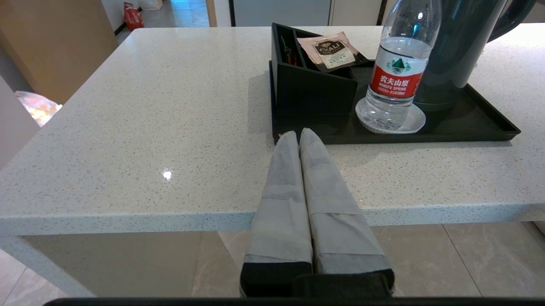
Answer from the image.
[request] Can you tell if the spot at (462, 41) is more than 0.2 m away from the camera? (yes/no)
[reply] yes
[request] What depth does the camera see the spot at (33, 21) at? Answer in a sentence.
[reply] The spot at (33, 21) is at a depth of 1.656 m.
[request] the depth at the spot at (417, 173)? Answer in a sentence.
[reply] In this image, the depth of the spot at (417, 173) is roughly 0.359 m.
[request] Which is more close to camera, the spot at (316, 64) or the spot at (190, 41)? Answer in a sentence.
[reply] Between the spot at (316, 64) and the spot at (190, 41), the one closer to the camera is the spot at (316, 64).
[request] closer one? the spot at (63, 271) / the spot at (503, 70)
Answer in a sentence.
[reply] Weighing the spot at (63, 271) against the spot at (503, 70) for camera distance, the nearer is the spot at (63, 271).
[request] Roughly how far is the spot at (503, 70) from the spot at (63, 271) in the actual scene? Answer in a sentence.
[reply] The actual distance between the spot at (503, 70) and the spot at (63, 271) is close to 0.890 m.
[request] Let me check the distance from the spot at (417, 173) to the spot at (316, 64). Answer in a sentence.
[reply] Between the spot at (417, 173) and the spot at (316, 64), the distance is 0.213 m.
